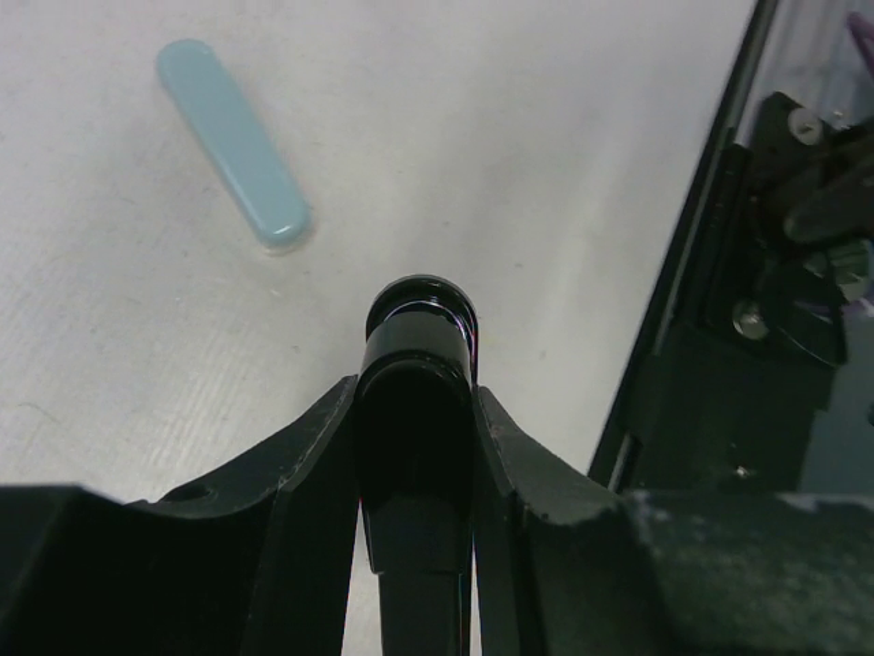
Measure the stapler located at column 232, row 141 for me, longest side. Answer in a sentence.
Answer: It comes to about 10.6 centimeters.
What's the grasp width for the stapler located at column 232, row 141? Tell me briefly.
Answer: Probably around 3.0 centimeters.
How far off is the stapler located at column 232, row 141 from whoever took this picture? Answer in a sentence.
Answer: The depth is 25.4 centimeters.
